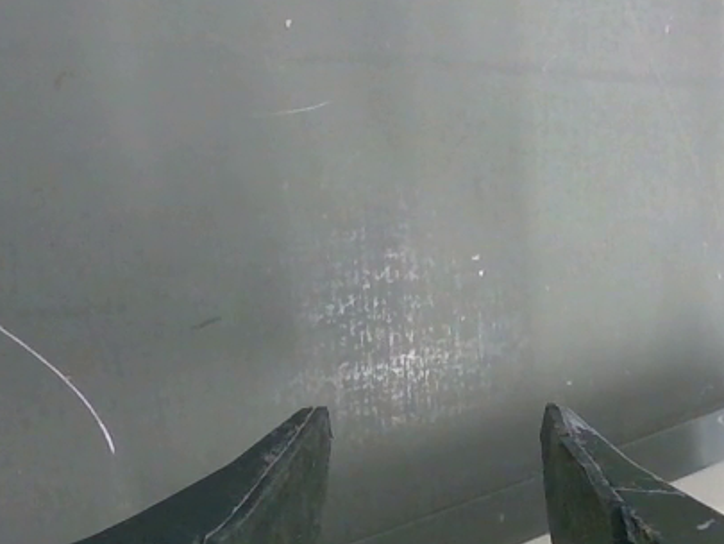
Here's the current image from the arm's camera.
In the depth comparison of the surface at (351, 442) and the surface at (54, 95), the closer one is the surface at (54, 95).
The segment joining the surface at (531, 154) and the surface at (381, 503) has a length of 11.7 cm.
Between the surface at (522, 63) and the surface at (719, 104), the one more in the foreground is the surface at (522, 63).
